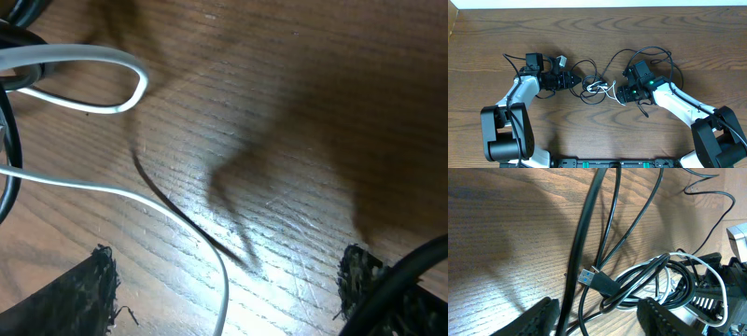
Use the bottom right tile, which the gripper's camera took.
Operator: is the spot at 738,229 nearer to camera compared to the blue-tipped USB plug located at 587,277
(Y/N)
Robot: N.
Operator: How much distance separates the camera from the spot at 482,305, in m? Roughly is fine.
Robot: 0.11 meters.
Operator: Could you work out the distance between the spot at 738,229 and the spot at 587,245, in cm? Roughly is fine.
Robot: 20 centimeters.
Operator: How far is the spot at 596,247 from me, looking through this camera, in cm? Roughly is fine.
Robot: 18 centimeters.
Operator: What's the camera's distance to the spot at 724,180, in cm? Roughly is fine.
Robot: 78 centimeters.
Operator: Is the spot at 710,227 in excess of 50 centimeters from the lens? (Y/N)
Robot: Y.
